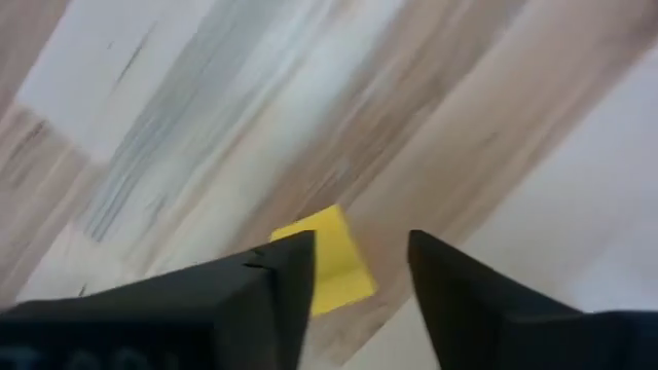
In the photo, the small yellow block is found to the left of the gripper.
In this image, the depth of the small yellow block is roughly 12 centimetres.
